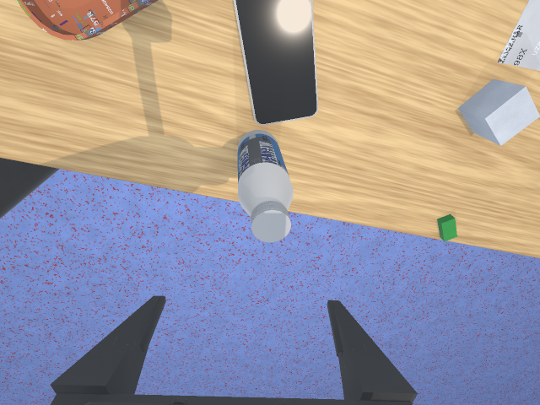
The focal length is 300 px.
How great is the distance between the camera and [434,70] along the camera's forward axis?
1.072 feet

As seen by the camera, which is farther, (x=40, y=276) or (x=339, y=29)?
(x=40, y=276)

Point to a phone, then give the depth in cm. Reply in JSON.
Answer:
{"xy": [278, 58], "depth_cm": 29.8}

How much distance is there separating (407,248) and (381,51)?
4.385 ft

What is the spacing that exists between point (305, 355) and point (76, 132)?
1.904 meters

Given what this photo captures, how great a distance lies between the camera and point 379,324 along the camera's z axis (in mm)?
1764

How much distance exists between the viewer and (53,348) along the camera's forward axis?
1.590 m

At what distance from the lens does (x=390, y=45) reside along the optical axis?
0.309m

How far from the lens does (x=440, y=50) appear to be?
0.316m

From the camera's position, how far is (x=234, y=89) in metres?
0.316

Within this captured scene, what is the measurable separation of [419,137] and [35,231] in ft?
4.692

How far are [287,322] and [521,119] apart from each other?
1.566 metres

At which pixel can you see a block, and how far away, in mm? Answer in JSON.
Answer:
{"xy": [447, 227], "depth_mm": 435}

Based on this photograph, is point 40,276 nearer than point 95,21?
No

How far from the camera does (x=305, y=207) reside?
40.6cm

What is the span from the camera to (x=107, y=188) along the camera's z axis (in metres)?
1.138

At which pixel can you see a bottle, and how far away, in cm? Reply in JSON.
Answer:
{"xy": [264, 186], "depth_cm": 23.9}

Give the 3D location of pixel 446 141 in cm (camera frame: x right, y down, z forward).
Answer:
(22.3, -7.7, 37.4)

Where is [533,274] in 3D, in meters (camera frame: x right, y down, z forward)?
(1.481, 0.405, 1.661)

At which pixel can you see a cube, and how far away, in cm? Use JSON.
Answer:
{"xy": [499, 110], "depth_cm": 31.1}

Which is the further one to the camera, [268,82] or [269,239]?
[268,82]
